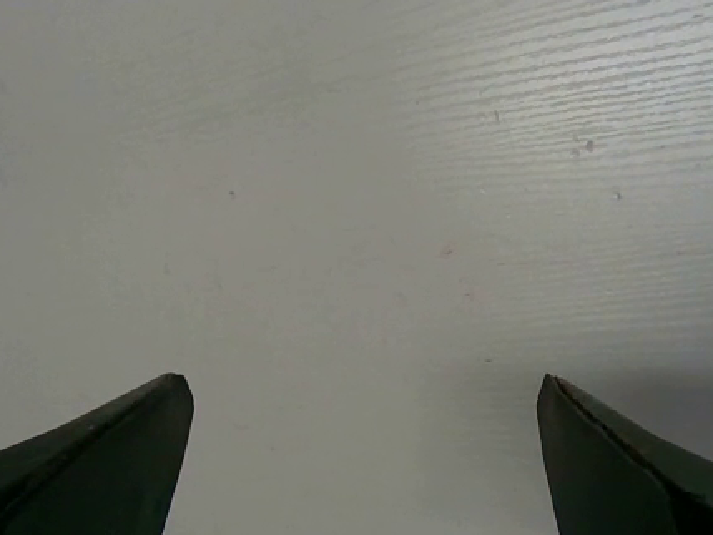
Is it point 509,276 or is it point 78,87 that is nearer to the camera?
point 509,276

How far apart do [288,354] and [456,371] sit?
98 millimetres

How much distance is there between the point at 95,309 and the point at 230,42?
0.649 ft

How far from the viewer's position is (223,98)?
1.154ft

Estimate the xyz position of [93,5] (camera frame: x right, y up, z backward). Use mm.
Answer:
(-151, 150, -394)

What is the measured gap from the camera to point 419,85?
0.293 m

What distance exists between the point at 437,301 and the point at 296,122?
0.114m

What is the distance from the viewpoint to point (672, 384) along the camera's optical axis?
250 mm

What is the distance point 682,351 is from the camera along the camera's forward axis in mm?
246

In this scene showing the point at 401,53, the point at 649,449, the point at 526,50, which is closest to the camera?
the point at 649,449

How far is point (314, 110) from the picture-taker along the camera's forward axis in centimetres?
32.3

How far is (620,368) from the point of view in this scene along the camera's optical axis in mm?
260

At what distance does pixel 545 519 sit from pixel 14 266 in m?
0.396

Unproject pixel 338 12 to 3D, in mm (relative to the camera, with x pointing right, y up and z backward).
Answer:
(-8, 117, -309)

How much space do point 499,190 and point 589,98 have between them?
0.166ft

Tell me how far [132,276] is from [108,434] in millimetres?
318

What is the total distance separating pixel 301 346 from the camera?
1.135ft

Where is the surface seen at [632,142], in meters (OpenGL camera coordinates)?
(0.106, 0.048, -0.248)

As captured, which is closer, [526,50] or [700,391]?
[700,391]

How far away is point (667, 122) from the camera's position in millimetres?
241

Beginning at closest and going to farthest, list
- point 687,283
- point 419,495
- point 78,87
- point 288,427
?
point 687,283 < point 419,495 < point 288,427 < point 78,87

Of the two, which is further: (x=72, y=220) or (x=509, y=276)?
(x=72, y=220)

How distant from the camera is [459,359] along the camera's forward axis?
298 millimetres
